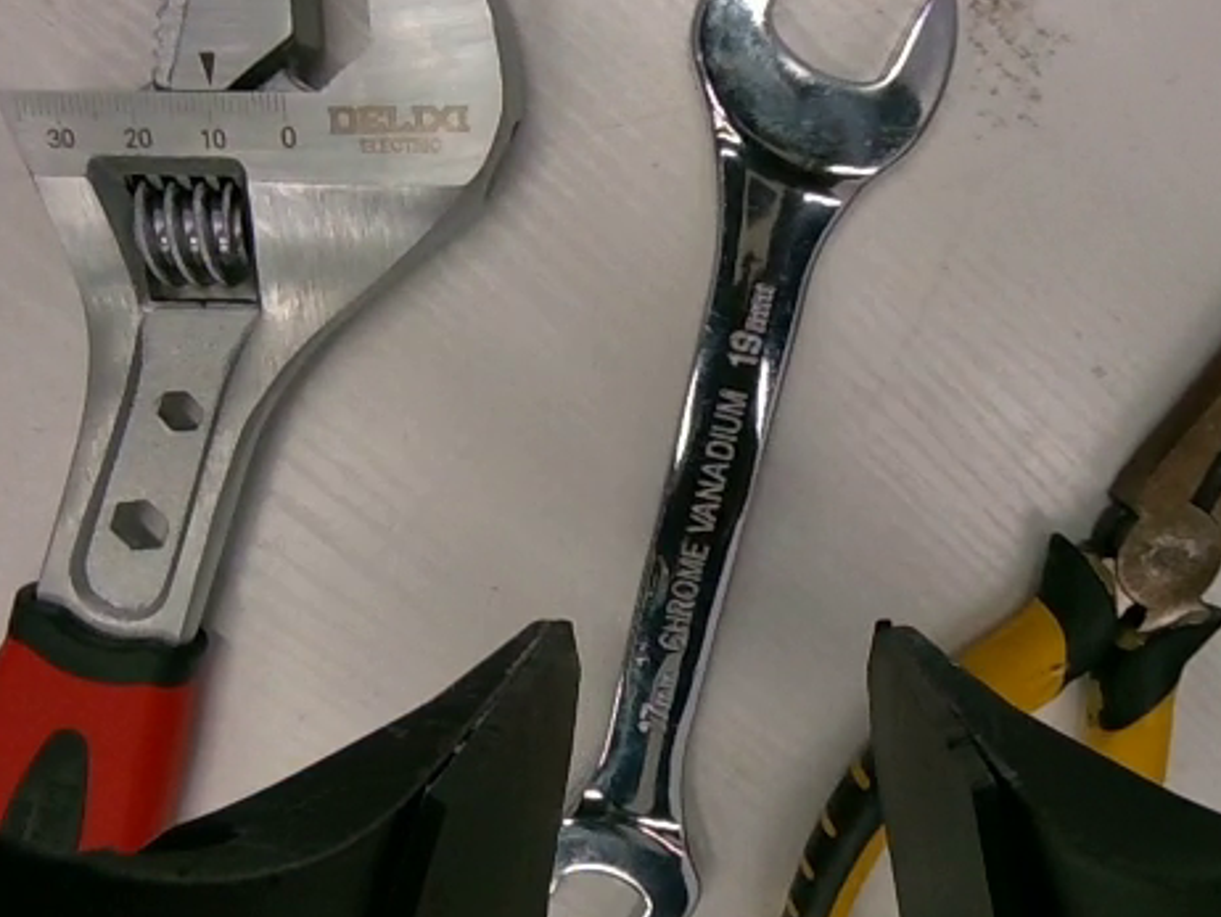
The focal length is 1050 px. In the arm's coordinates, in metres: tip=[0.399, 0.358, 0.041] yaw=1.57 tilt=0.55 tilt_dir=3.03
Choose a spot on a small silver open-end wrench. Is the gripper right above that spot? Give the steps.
Small silver open-end wrench: at (807, 138)
Going straight down, the gripper lands at: (710, 578)
Error right in the image ~ 0.015 m
Error up in the image ~ 0.068 m
Image right, in the arm's axes = (cos(yaw), sin(yaw)) = (cos(1.57), sin(1.57)) = (0.001, 1.000)
Image up, in the arm's axes = (-sin(yaw), cos(yaw)) = (-1.000, 0.001)
Move = error right * image right + error up * image up = 0.015 * (0.001, 1.000) + 0.068 * (-1.000, 0.001) = (-0.068, 0.015) m
New position = tip + move = (0.399, 0.358) + (-0.068, 0.015) = (0.331, 0.373) m
Distance to move = sqrt((-0.068)**2 + 0.015**2) = 0.070 m
Lined up (within 0.02 m)? 0.070 >= 0.02, so no
